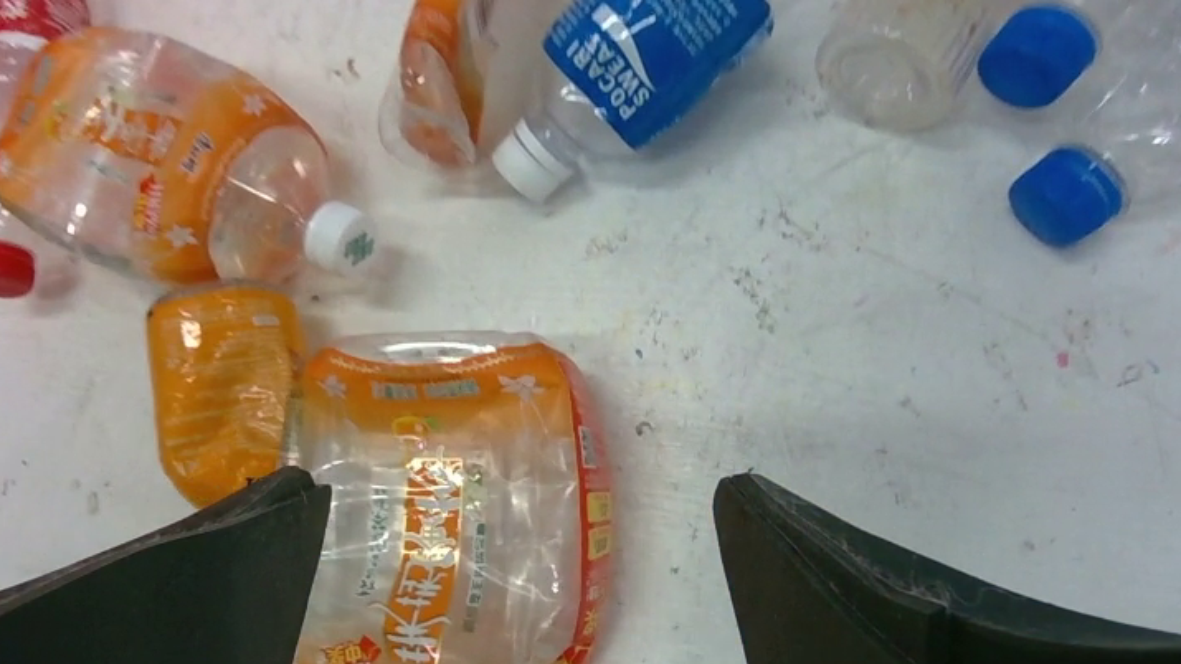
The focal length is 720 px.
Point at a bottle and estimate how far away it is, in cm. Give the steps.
Pixel: (159, 164)
Opposite edges: (152, 277), (240, 71)
Size in the image = √((240 - 152)² + (277 - 71)²) = 224 px
True size ≈ 9.6 cm
Depth = focal length × true size / size in the image = 720 × 9.6 / 224 = 30.9 cm
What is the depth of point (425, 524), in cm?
25.3
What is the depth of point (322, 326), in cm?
34.1
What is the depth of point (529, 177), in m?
0.299
